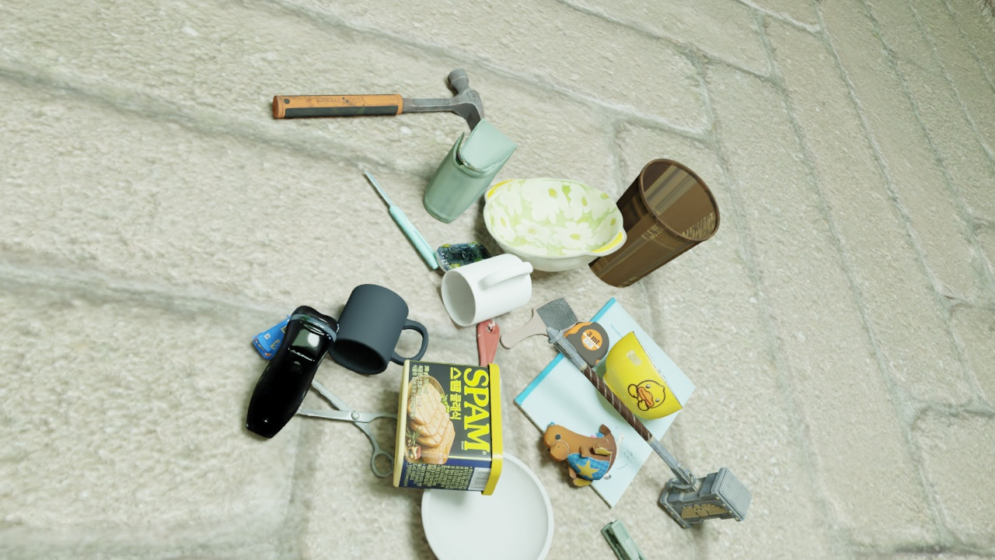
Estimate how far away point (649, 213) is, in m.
0.962
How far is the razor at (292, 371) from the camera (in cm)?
74.9
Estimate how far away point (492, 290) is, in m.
0.861
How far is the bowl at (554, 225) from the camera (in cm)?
98.9
